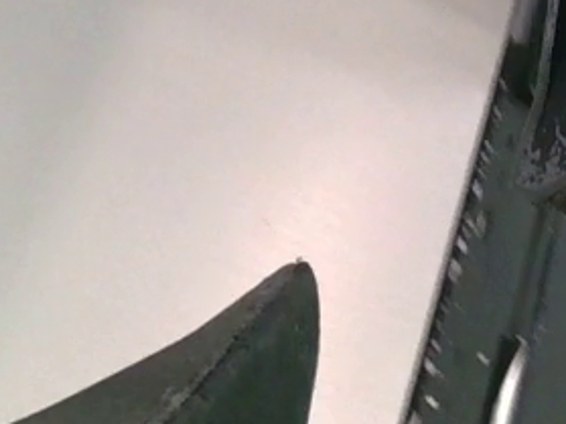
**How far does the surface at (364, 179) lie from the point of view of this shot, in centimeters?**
44.4cm

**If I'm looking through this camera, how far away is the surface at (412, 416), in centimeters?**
43.4cm

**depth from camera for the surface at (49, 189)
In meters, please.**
0.384m

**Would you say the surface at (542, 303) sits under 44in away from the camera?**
Yes

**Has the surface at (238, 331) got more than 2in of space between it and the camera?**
Yes

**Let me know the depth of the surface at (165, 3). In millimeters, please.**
415mm

